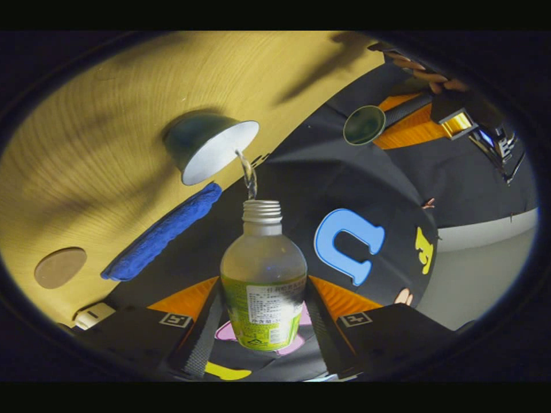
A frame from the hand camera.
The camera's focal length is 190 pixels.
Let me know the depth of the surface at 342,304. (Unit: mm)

That's 86 mm.

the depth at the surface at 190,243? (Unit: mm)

Close to 500 mm.

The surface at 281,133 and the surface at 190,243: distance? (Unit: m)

Estimated: 0.452 m.

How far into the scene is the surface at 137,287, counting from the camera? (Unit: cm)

38.1 cm from the camera.

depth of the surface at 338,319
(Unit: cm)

Roughly 7.0 cm.

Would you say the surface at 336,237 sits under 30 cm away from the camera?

Nope.

